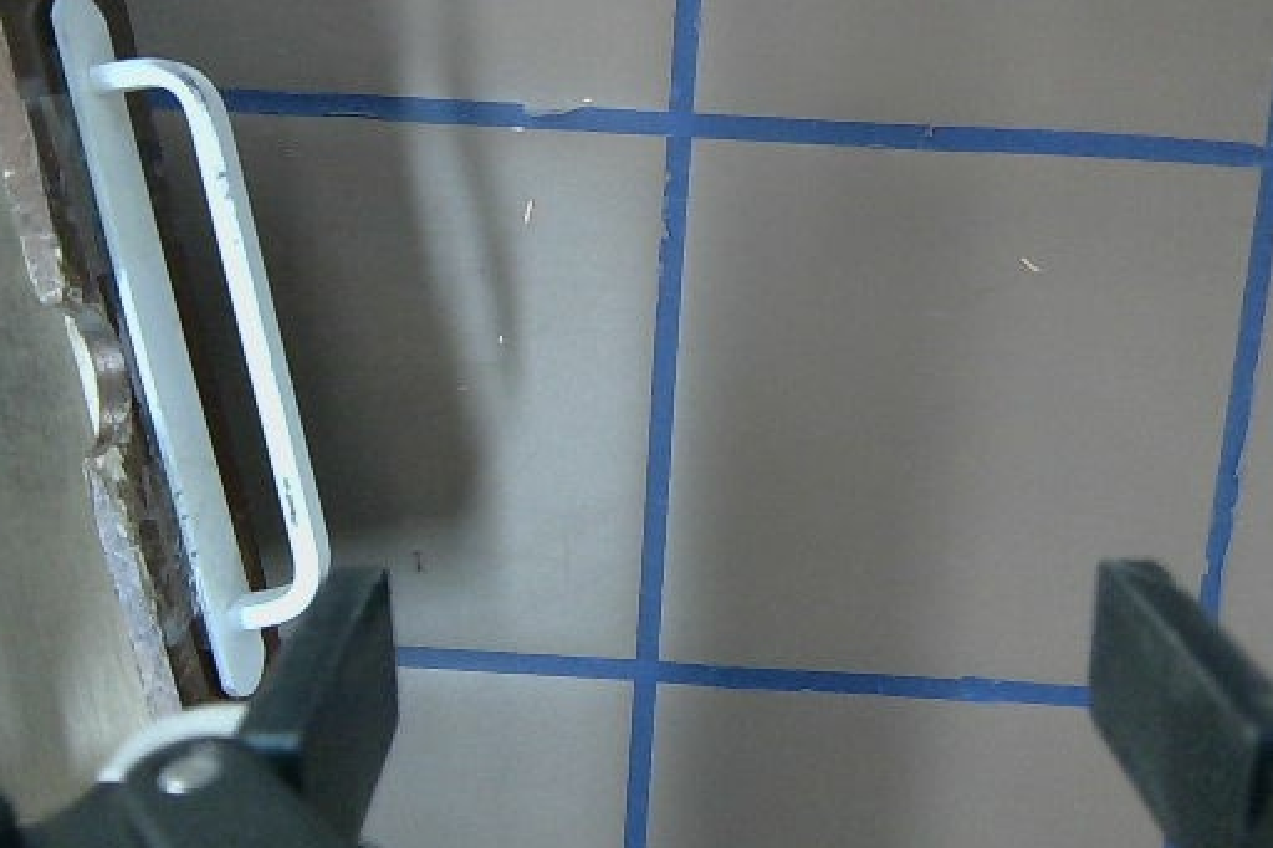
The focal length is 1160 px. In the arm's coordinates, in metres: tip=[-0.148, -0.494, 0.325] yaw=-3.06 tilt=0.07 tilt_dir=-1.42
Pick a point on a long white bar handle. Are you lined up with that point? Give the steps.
Long white bar handle: pixel (234, 612)
Where the gripper would land: (707, 300)
Gap right in the picture: about -0.140 m
Gap up in the picture: about -0.070 m
Picture right, in the arm's axes = (cos(yaw), sin(yaw)) = (cos(-3.06), sin(-3.06)) = (-0.997, -0.082)
Picture up, in the arm's axes = (-sin(yaw), cos(yaw)) = (0.082, -0.997)
Move = gap right * picture right + gap up * picture up = -0.140 * (-0.997, -0.082) + (-0.070) * (0.082, -0.997) = (0.134, 0.081) m
New position = tip + move = (-0.148, -0.494) + (0.134, 0.081) = (-0.014, -0.413) m
Length of the move = sqrt(0.134^2 + 0.081^2) = 0.157 m
Lined up (within 0.02 m)? 0.157 >= 0.02, so no
